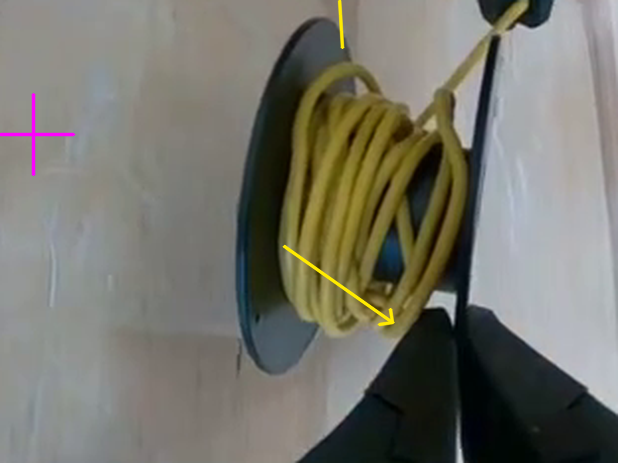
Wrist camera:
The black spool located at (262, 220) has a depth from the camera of ten centimetres.
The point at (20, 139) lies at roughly fourteen centimetres from the camera.
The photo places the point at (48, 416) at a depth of thirteen centimetres.
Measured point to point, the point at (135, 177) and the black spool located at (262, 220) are five centimetres apart.
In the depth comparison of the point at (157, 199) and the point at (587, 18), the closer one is the point at (157, 199).
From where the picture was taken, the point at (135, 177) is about fourteen centimetres away.
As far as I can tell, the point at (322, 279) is eleven centimetres from the camera.
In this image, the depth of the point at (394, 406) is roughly seven centimetres.
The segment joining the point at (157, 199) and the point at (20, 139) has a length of three centimetres.
